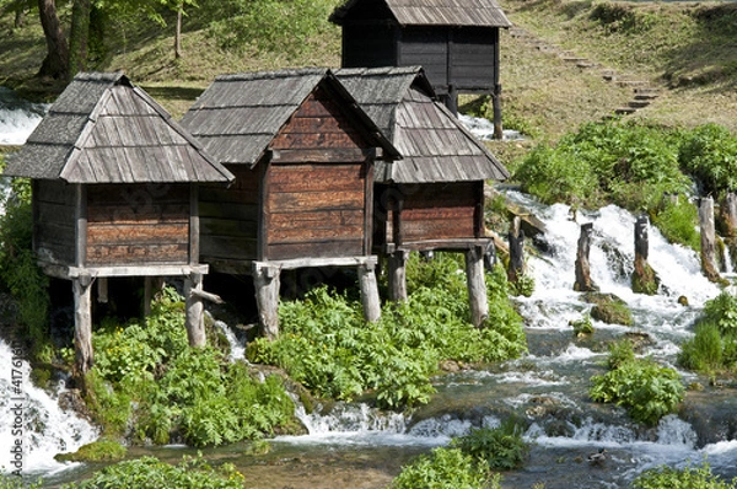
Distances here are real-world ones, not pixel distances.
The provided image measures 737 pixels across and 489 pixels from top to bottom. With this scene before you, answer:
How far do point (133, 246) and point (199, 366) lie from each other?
6.46ft

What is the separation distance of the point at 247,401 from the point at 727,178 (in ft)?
54.3

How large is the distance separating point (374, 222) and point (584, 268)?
19.4 ft

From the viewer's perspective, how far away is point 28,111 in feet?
112

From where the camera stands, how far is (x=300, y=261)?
22.5 m

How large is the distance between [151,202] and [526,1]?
3629 cm

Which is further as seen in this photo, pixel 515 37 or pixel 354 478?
pixel 515 37

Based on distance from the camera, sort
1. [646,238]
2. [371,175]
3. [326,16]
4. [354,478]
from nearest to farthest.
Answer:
[354,478]
[371,175]
[646,238]
[326,16]

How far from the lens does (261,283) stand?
22219 millimetres

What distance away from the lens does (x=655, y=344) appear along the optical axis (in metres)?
24.6

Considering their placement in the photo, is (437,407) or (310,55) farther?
(310,55)

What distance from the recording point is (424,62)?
36.5 metres

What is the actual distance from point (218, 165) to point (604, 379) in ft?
21.2

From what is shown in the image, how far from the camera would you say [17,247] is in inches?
858

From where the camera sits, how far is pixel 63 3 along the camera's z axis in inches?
1570

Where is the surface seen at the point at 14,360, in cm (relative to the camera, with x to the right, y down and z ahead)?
(-504, 165, 2064)

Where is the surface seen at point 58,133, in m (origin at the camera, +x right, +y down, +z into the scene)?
(-4.42, -1.58, 20.69)

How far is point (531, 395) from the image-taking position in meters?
21.3

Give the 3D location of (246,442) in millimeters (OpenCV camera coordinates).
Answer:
(-1661, 2696, 19734)

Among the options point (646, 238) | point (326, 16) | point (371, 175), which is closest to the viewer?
point (371, 175)

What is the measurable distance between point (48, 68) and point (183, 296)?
1737 cm

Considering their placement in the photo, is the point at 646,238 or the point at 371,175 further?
the point at 646,238

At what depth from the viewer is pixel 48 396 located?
20.2m
